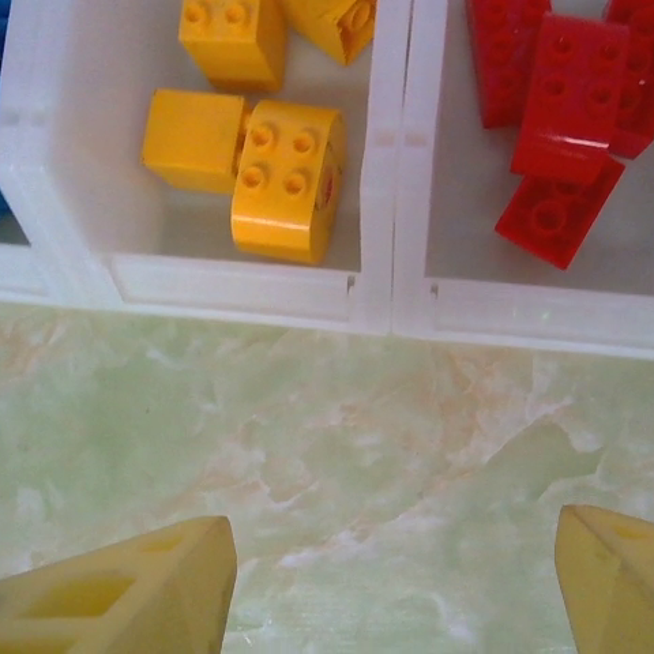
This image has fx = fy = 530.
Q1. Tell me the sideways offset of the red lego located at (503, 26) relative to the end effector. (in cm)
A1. right by 4.7cm

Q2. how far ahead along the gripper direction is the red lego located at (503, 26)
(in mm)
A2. 180mm

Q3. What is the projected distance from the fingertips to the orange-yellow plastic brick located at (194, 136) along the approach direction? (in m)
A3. 0.153m

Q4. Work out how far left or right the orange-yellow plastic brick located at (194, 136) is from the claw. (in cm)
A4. left by 7.7cm

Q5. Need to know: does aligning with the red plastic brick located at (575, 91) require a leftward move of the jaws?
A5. no

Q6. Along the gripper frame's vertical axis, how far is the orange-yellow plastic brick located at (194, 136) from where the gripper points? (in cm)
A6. up by 5.3cm

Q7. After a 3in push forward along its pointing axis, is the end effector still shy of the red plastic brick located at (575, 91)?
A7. yes

